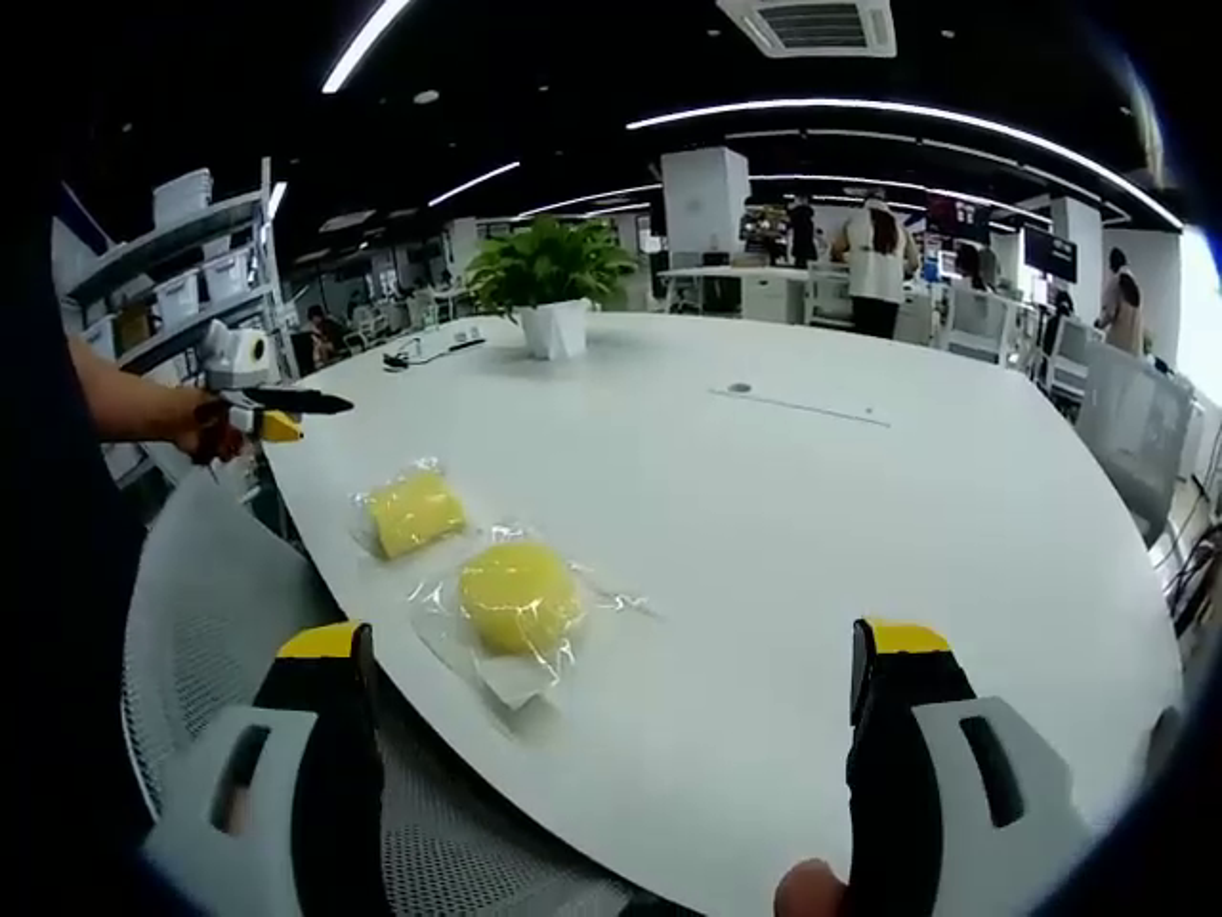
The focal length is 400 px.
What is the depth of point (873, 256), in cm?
191.6
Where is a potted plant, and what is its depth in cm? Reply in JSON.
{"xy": [545, 272], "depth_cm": 70.7}
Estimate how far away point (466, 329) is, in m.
1.485
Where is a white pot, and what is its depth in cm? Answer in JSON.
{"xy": [554, 325], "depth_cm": 83.2}
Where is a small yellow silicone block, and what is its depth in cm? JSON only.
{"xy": [520, 591], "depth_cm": 25.2}
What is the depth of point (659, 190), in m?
5.299
